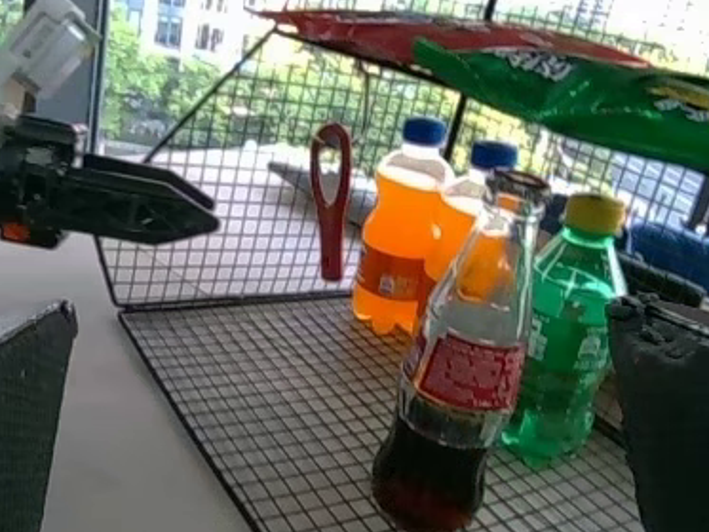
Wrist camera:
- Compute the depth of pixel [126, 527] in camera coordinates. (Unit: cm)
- 32.4 centimeters
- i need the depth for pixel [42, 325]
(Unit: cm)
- 9.0 centimeters
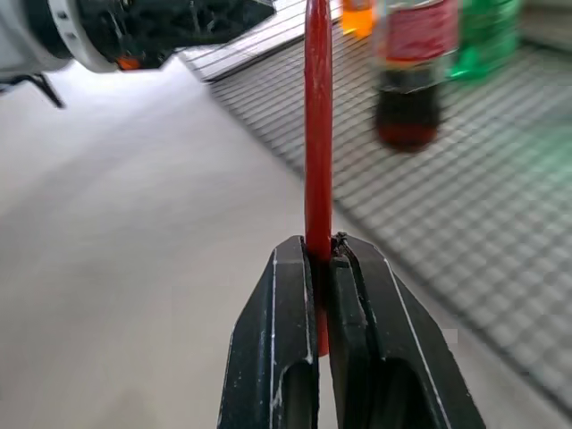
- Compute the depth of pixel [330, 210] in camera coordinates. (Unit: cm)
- 8.3 centimeters
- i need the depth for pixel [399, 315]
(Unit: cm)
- 6.5 centimeters
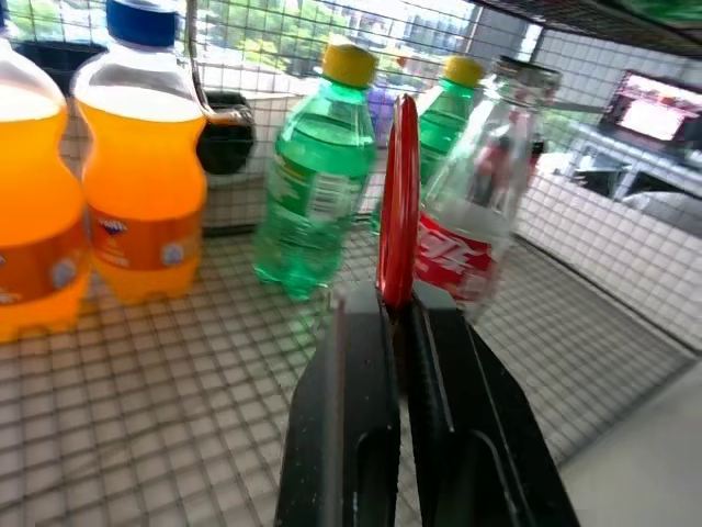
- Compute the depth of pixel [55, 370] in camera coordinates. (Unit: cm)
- 21.0 centimeters
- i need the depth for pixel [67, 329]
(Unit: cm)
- 23.2 centimeters
